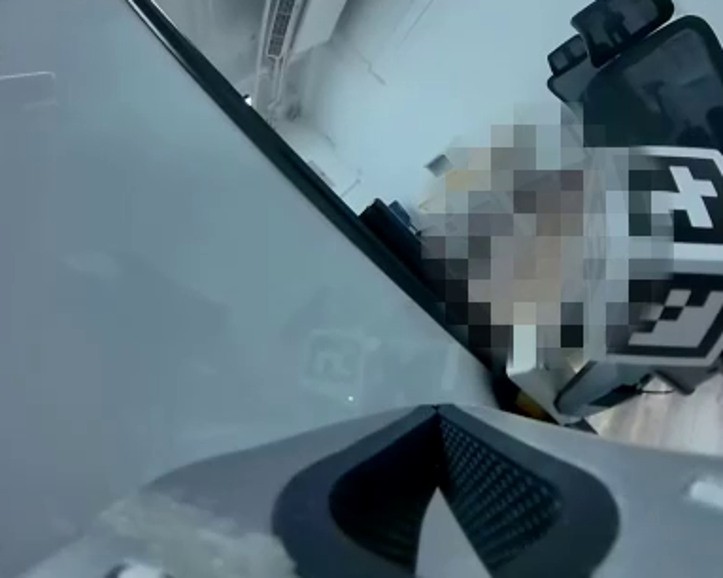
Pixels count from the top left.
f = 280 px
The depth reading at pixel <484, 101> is 217 cm.
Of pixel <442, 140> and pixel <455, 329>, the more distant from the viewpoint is pixel <442, 140>.
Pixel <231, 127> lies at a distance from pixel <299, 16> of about 303 cm.
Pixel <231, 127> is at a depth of 15 cm.
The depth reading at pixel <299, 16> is 198 cm.
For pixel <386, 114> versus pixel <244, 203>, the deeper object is pixel <386, 114>.
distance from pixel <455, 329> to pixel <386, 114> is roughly 361 cm
